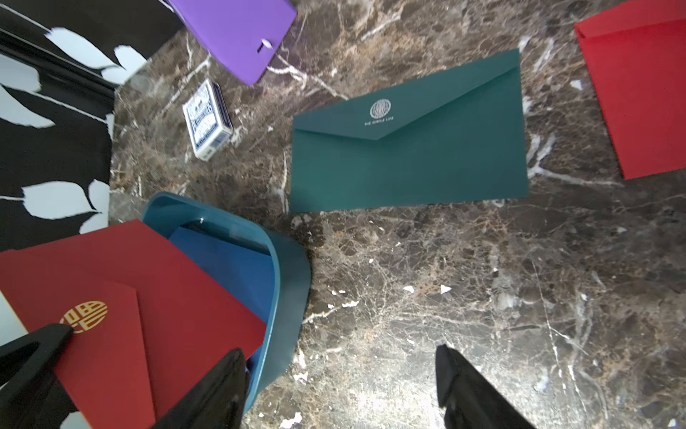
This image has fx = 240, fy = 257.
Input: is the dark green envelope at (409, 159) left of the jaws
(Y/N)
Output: N
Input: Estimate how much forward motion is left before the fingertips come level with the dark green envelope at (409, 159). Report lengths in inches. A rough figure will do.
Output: around 6 in
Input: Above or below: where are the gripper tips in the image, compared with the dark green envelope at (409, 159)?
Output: below
